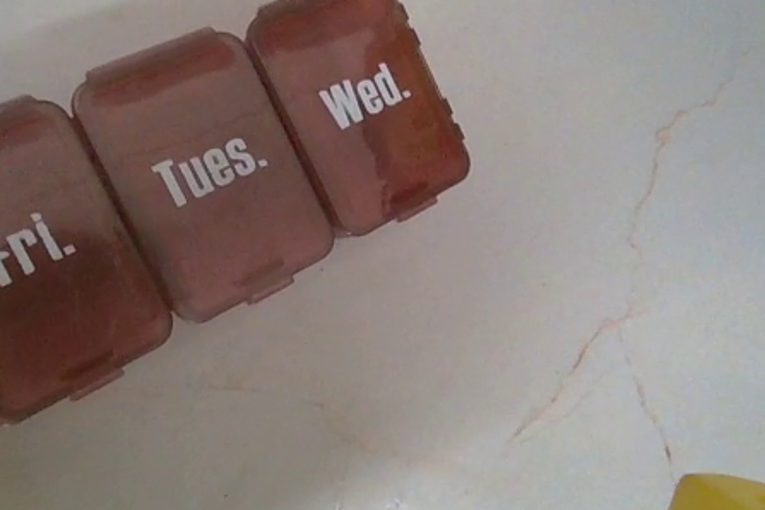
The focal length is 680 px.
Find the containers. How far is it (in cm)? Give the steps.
Location: (163, 219)
Endpoints: (145, 50), (264, 299)
Apparent span = sqrt((264 - 145)^2 + (299 - 50)^2) = 276 px
Real span: about 4.1 cm
Distance from the camera = focal length * real span / apparent span = 680 * 4.1 / 276 = 10.1 cm
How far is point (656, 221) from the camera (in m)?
0.160
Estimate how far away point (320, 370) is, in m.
0.127
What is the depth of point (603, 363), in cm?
15.1
